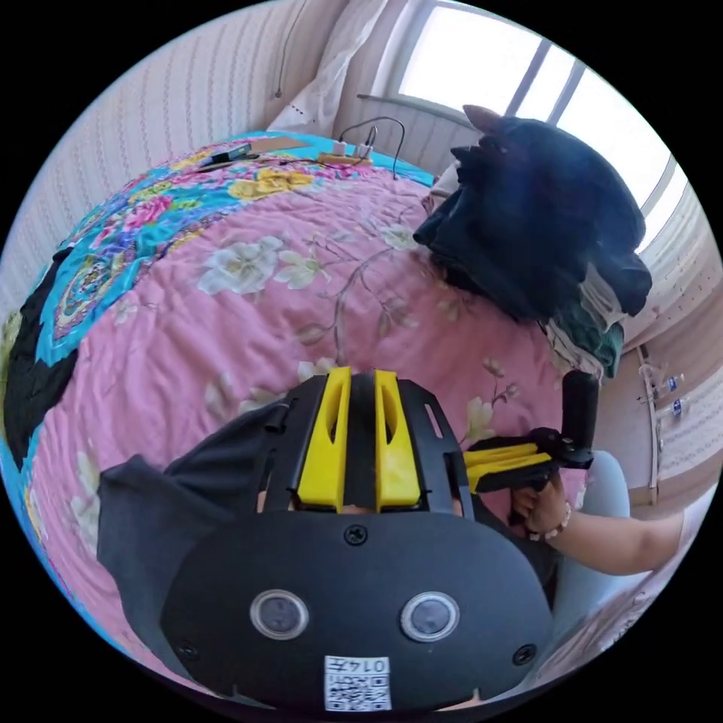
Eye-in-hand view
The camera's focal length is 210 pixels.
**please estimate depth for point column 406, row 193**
45.9 cm.

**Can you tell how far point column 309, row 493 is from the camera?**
It's about 6.0 cm away.

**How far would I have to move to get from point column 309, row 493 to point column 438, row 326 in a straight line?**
That's roughly 26.6 cm.

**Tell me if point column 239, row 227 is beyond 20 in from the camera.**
no

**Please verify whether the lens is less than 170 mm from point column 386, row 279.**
no

